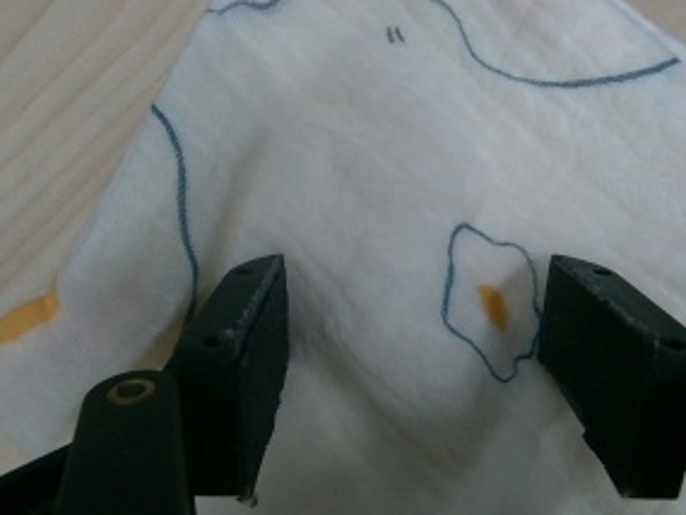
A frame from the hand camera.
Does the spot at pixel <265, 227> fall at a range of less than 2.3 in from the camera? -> no
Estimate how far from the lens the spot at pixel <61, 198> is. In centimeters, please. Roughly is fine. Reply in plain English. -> Measured from the camera, the spot at pixel <61, 198> is 12 cm away.
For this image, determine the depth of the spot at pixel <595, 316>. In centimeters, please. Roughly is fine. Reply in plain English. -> The distance between the lens and the spot at pixel <595, 316> is 8 cm.
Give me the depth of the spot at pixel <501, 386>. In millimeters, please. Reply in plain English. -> The camera sees the spot at pixel <501, 386> at a depth of 99 mm.
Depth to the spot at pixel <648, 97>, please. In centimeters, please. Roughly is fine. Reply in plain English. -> The estimated depth of the spot at pixel <648, 97> from the camera is 12 cm.
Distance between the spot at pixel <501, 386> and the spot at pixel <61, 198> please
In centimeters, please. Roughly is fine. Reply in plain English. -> The direct distance between the spot at pixel <501, 386> and the spot at pixel <61, 198> works out to 11 cm.
